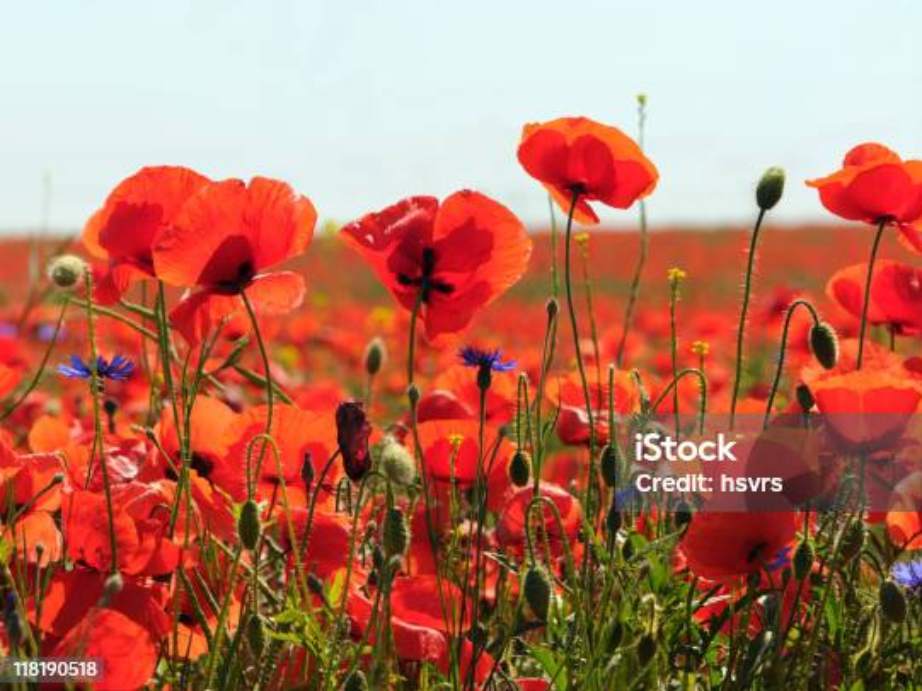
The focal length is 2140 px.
Please estimate the real-world length of the blue cornflower at pixel x=101, y=369, taking its longest visible dimension. Measure in centimeters. Digits only.
=> 3.4
I'm about to grab the red poppy flower at pixel x=443, y=255. How wide is it (centimeters)? Digits only.
=> 7.4
What distance separates the blue cornflower at pixel x=101, y=369 from the camera (centimeters)? Digits only.
=> 96.2
Depth estimate for the red poppy flower at pixel x=443, y=255, please. Measure in centimeters. Digits only.
=> 88.1
